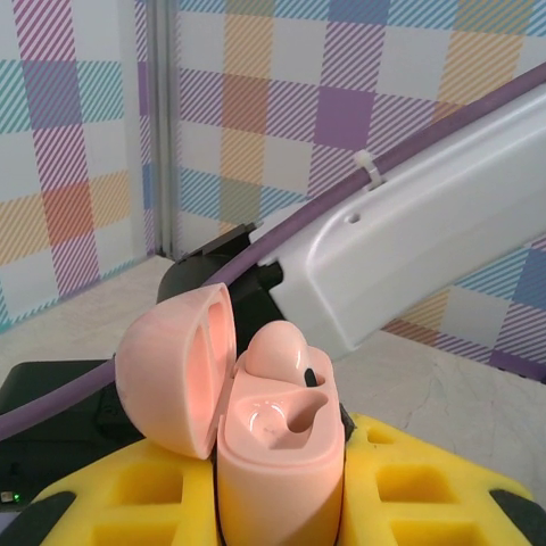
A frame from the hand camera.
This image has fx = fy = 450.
Prompt: the depth at the seated earbud at (278, 353)?
1: 9cm
2: 13cm
3: 27cm
4: 19cm
Response: 1

Prompt: What's the depth to the pink charging case at (265, 501)?
1: 6cm
2: 3cm
3: 4cm
4: 10cm
Response: 1

